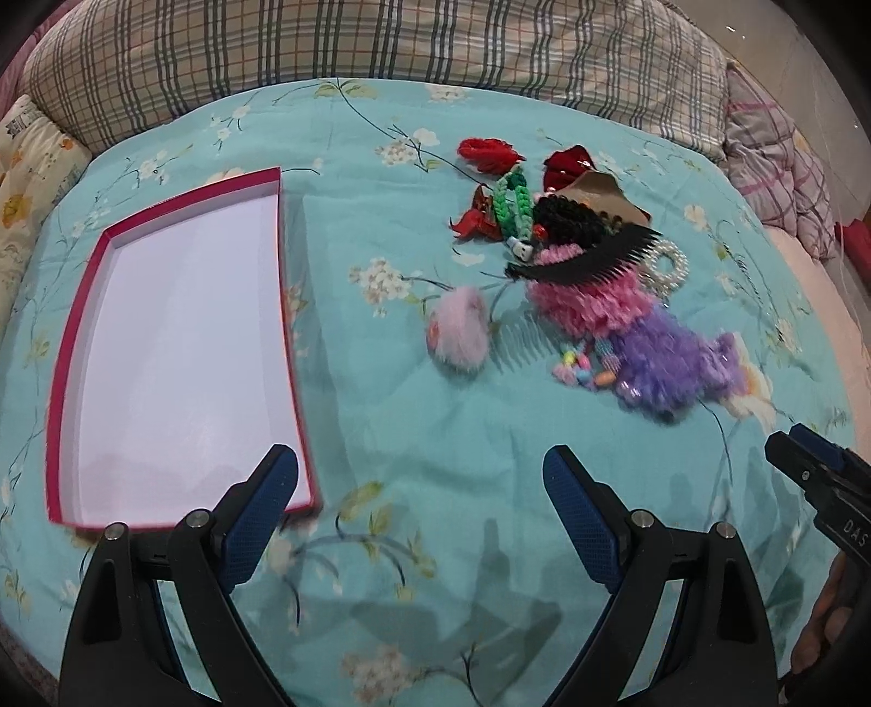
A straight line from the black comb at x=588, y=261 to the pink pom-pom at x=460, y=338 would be 10.7 cm long.
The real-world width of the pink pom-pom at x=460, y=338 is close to 4.1 cm.
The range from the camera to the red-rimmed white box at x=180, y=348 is 19.7 cm.
